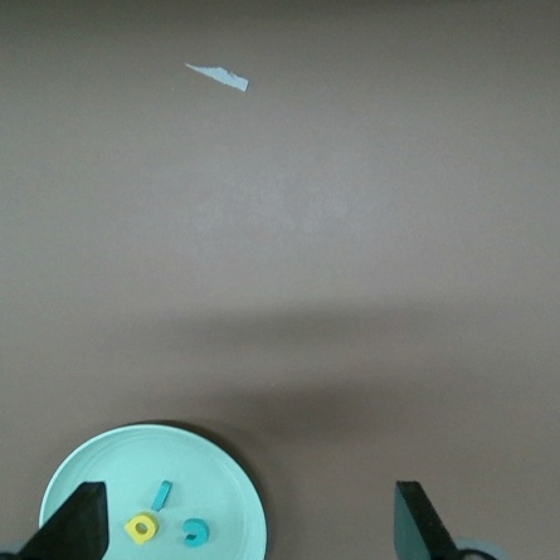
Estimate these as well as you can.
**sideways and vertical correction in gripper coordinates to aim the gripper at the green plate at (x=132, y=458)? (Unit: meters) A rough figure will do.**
Left: 0.12 m; down: 0.10 m

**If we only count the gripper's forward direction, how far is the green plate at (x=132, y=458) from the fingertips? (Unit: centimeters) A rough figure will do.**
26 cm

